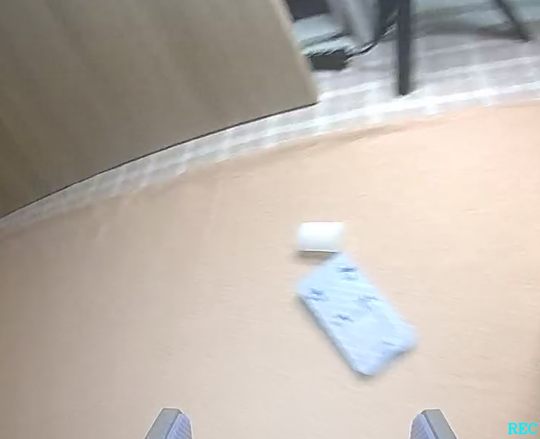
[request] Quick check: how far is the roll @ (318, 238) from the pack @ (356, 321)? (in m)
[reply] 0.067 m
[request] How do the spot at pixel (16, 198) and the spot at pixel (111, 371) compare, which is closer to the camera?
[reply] the spot at pixel (111, 371)
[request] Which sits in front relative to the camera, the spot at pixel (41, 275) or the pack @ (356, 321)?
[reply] the pack @ (356, 321)
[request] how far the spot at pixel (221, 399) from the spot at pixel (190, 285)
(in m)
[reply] 0.100 m
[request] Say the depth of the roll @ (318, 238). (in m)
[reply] 0.294 m
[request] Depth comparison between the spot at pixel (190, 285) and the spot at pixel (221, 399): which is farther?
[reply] the spot at pixel (190, 285)
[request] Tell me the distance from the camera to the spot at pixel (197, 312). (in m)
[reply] 0.315 m
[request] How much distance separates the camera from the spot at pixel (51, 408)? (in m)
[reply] 0.325 m
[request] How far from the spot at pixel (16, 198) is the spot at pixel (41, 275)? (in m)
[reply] 0.215 m
